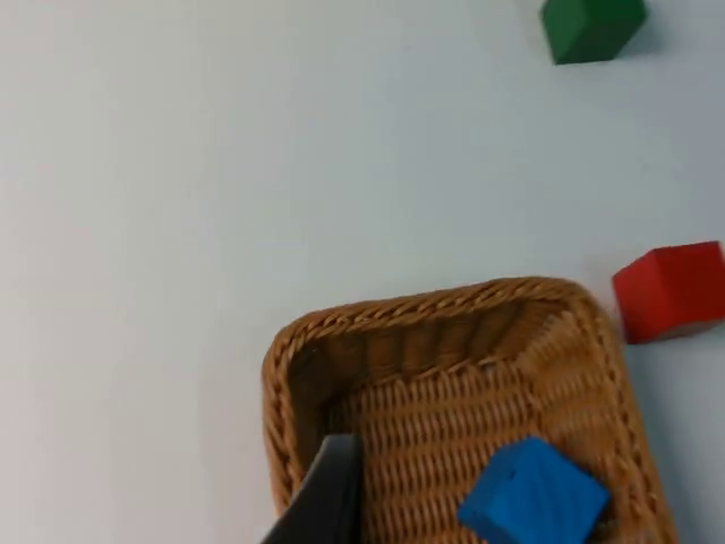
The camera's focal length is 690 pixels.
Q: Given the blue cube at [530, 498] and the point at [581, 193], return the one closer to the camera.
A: The blue cube at [530, 498].
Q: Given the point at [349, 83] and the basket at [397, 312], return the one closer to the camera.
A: The basket at [397, 312].
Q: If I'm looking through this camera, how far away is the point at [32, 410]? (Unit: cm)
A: 39.4 cm.
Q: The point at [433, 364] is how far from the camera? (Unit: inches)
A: 16.9 in.
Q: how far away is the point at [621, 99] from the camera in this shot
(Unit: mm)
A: 530 mm.
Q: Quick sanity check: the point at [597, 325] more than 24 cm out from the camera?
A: Yep.
